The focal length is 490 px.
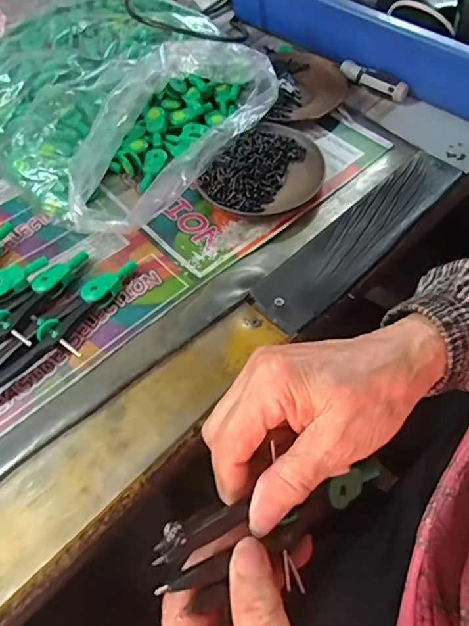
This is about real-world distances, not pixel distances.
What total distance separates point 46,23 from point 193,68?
176mm

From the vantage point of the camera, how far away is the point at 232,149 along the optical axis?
429 millimetres

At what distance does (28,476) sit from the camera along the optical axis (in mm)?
309

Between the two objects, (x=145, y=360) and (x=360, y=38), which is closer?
(x=145, y=360)

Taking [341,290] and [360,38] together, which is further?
[360,38]

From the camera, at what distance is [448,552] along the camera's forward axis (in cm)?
35.9

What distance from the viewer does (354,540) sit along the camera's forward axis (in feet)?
1.55

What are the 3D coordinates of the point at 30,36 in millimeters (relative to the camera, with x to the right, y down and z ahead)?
(-214, -292, 507)

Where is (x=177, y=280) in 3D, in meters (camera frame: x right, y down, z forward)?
(-0.043, -0.026, 0.379)

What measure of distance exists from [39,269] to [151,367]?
0.397 ft

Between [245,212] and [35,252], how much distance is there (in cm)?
17.3

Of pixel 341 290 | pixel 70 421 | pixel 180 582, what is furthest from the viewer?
pixel 341 290

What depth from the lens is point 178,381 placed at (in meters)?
0.34

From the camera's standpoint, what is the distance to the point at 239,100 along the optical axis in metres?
0.48

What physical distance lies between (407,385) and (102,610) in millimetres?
792

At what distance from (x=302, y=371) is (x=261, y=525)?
2.88 inches

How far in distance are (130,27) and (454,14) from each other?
35.7 centimetres

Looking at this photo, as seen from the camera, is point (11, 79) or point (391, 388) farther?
point (11, 79)

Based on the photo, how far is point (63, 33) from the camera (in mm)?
500

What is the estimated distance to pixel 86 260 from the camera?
1.274 feet

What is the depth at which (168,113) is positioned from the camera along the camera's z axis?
1.547 ft

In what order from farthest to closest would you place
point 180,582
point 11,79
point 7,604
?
point 11,79 → point 7,604 → point 180,582

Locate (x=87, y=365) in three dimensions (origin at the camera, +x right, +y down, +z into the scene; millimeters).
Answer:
(-98, 34, 345)
